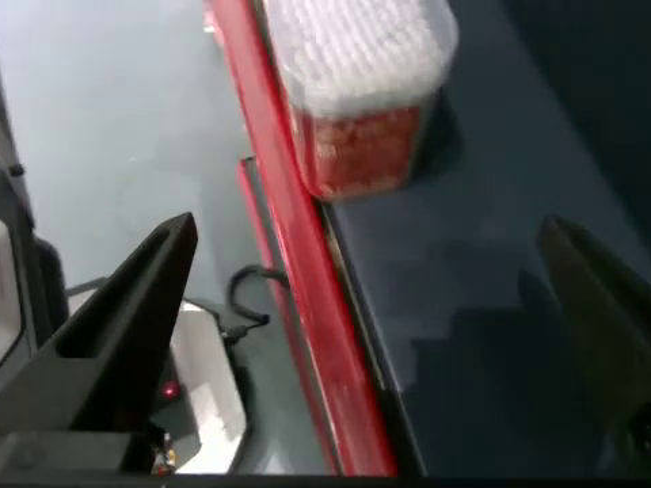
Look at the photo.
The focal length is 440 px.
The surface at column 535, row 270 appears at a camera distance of 20cm.
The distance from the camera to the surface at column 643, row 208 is 21cm.
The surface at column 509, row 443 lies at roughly 18cm from the camera.
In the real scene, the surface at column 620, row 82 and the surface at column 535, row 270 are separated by 13cm, point to point.
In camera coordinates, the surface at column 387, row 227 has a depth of 21cm.
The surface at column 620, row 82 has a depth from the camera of 24cm.
